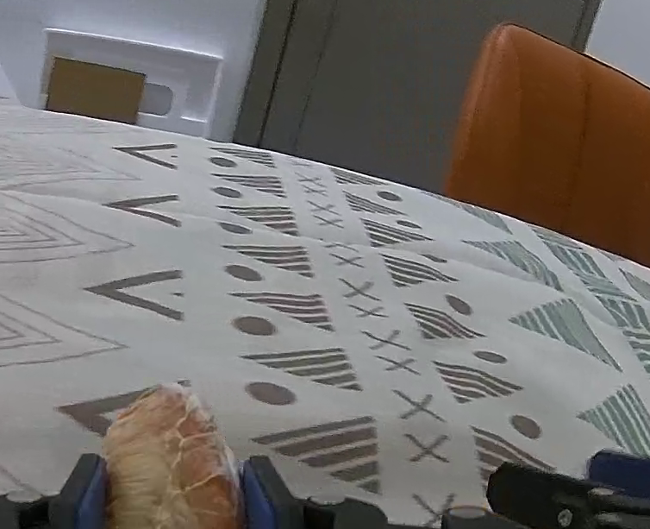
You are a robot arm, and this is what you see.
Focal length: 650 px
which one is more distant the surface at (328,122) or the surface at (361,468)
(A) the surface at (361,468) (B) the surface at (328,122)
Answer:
B
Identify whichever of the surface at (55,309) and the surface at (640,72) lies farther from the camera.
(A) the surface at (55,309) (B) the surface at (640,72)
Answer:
B
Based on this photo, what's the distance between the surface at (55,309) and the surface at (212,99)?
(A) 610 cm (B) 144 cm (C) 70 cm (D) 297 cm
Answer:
B
